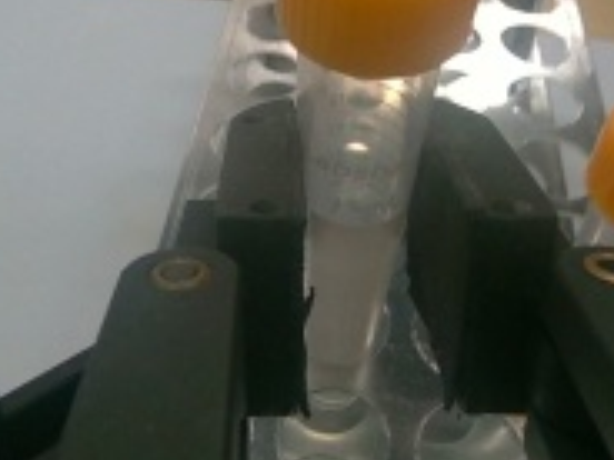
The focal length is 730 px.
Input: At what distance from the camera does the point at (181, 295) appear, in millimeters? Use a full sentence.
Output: The estimated depth of the point at (181, 295) from the camera is 68 millimetres.
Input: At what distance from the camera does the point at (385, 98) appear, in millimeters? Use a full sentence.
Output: The estimated depth of the point at (385, 98) from the camera is 70 millimetres.
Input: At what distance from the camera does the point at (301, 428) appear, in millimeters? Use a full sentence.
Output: The estimated depth of the point at (301, 428) from the camera is 117 millimetres.
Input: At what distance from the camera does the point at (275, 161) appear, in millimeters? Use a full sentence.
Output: The estimated depth of the point at (275, 161) from the camera is 77 millimetres.
